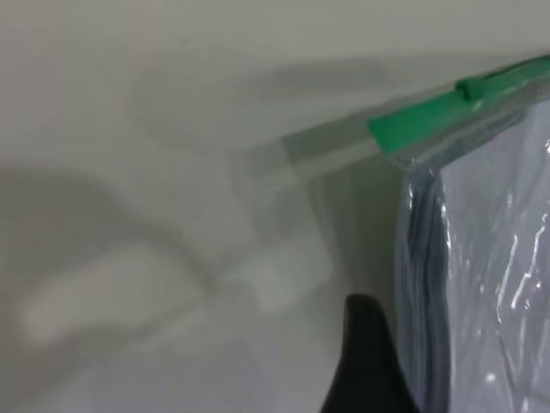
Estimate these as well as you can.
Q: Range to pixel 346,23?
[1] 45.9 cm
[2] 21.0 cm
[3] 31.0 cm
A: [2] 21.0 cm
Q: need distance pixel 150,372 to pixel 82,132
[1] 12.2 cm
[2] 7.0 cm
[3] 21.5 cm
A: [2] 7.0 cm
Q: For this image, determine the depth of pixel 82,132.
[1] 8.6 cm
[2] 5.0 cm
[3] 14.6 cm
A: [3] 14.6 cm
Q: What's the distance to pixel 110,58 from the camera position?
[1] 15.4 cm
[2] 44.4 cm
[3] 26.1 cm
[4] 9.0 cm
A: [1] 15.4 cm
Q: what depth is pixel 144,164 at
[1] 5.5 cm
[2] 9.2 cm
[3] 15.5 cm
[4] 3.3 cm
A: [3] 15.5 cm
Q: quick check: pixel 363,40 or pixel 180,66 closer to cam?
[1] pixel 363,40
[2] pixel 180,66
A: [2] pixel 180,66
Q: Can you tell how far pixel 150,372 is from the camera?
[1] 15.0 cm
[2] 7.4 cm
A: [1] 15.0 cm
